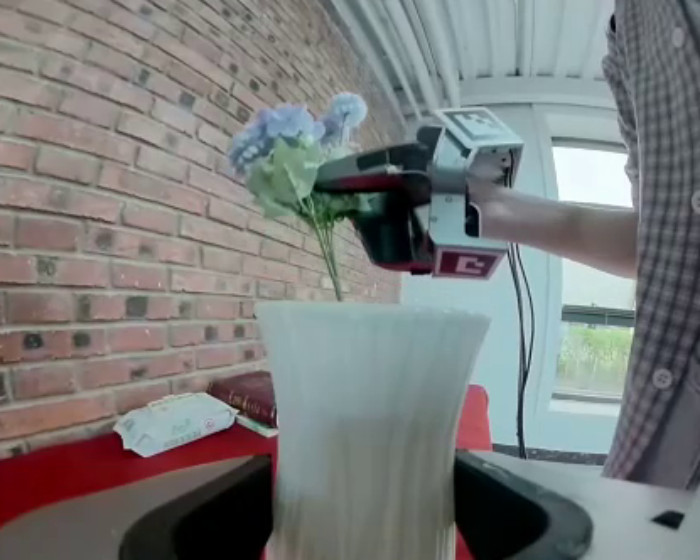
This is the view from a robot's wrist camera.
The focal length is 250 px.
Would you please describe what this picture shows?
A black gripper holds a pale vase in the foreground while a person in a checked shirt uses a hand-held device near some bluish flowers, with a red-covered surface and a window behind.
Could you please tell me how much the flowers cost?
Sorry, the photo can't show that.
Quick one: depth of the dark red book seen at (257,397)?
17.3 in.
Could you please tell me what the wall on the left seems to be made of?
The wall on the left seems to be made of reddish bricks.
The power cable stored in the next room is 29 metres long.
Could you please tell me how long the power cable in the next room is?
29 metres.
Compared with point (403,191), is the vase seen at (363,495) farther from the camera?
No.
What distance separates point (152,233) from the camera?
17.5 in.
